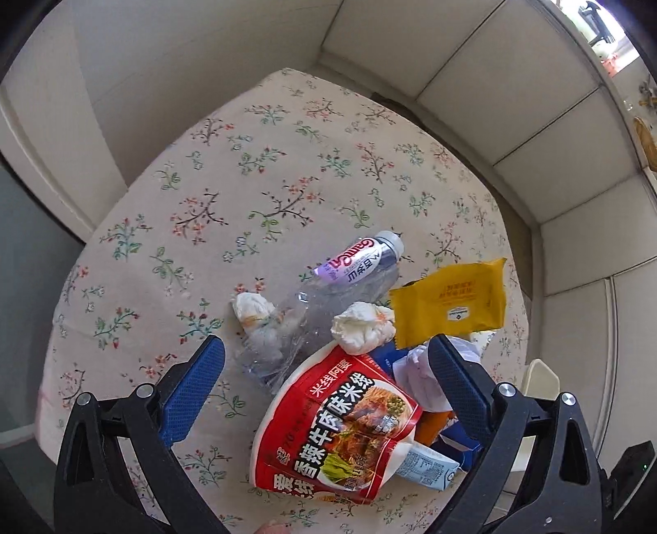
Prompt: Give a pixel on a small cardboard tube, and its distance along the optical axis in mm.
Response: This image doesn't seem to have a small cardboard tube in it.

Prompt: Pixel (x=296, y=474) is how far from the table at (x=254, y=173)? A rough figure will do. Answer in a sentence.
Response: The distance is about 265mm.

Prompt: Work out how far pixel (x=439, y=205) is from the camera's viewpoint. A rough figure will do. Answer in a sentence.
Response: It's roughly 311mm from the lens.

